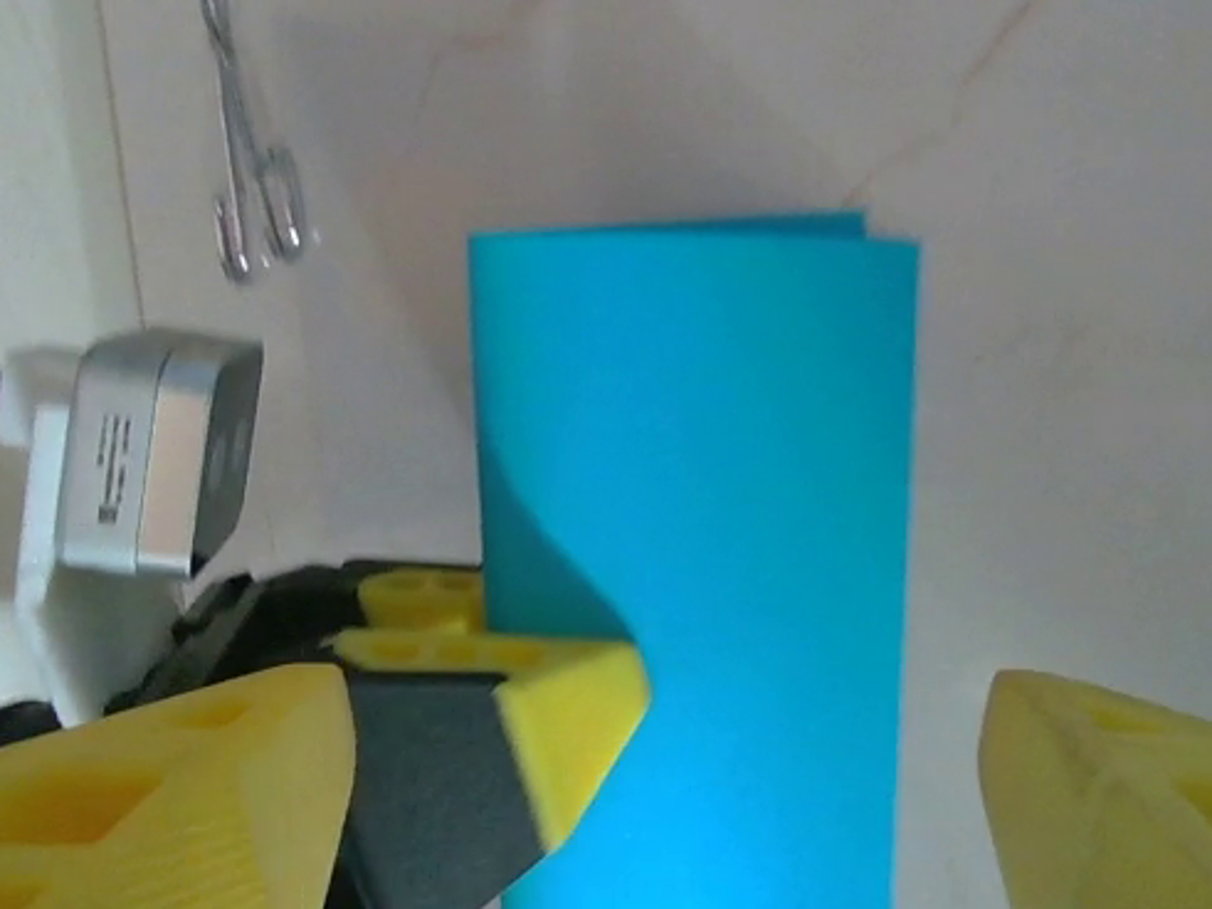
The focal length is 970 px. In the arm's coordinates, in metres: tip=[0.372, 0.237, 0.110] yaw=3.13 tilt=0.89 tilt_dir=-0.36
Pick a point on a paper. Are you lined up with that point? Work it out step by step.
Paper: at (722, 515)
Where the gripper would land if lowered vertically: (1110, 504)
Error right in the image: about -0.070 m
Error up in the image: about -0.017 m
Image right, in the arm's axes = (cos(yaw), sin(yaw)) = (cos(3.13), sin(3.13)) = (-1.000, 0.012)
Image up, in the arm's axes = (-sin(yaw), cos(yaw)) = (-0.012, -1.000)
Move = error right * image right + error up * image up = -0.070 * (-1.000, 0.012) + (-0.017) * (-0.012, -1.000) = (0.070, 0.016) m
Goal = tip + move = (0.372, 0.237) + (0.070, 0.016) = (0.442, 0.253) m
Length of the move = sqrt(0.070^2 + 0.016^2) = 0.072 m
Lined up (within 0.02 m)? 0.072 >= 0.02, so no
